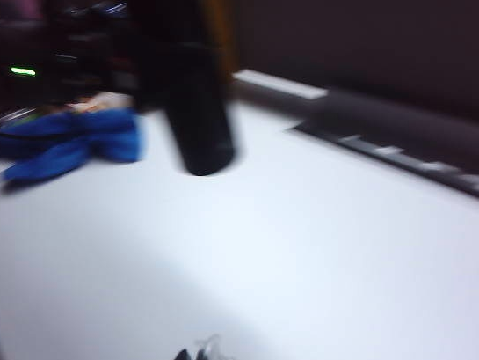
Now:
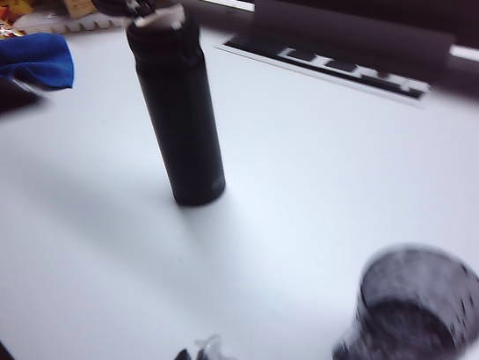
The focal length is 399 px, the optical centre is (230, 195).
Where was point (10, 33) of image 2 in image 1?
[85, 109]
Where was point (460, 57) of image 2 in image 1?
out of view
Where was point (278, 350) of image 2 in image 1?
out of view
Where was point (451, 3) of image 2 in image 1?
out of view
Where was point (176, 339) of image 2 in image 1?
out of view
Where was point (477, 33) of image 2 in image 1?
out of view
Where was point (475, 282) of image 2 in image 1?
out of view
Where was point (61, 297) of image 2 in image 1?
out of view
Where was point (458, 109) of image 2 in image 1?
out of view
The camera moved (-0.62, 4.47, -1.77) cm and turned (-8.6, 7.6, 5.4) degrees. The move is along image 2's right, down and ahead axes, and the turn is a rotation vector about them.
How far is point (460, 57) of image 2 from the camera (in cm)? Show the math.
Match in image 1: out of view, so can't triangulate
Depth ≈ 61.3 cm
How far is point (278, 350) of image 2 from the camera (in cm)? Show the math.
Match in image 1: out of view, so can't triangulate
Depth ≈ 33.4 cm
